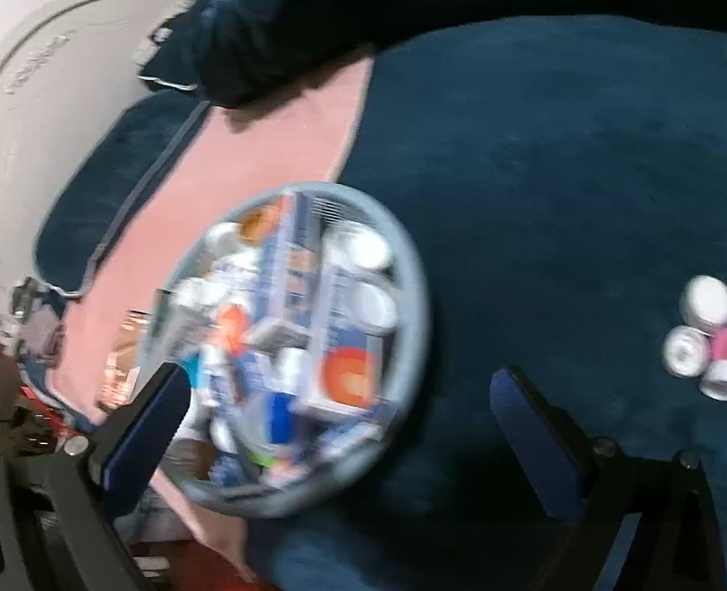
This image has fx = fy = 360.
I'd like the distance from the camera to the point at column 334, row 359.
A. 0.165 m
B. 0.067 m
C. 0.105 m
=> A
i need the depth for the point at column 556, row 289
A. 0.029 m
B. 0.199 m
C. 0.055 m
D. 0.104 m
=> B
Could you check if the point at column 321, row 159 is closer to the camera than 0.5 m?
A. Yes
B. No
=> A
What is the distance between the camera and the point at column 48, row 376?
A. 0.397 m
B. 0.634 m
=> A
How long would a straight line from the point at column 400, row 399 to the point at column 321, row 159 be?
A. 0.156 m
B. 0.091 m
C. 0.459 m
D. 0.268 m
=> D
How much further from the camera does the point at column 352, row 217 appear to be than the point at column 400, row 399?
A. 0.051 m
B. 0.107 m
=> A
Checking: how far is the point at column 526, row 532 from my camera right now?
A. 0.084 m
B. 0.147 m
=> B
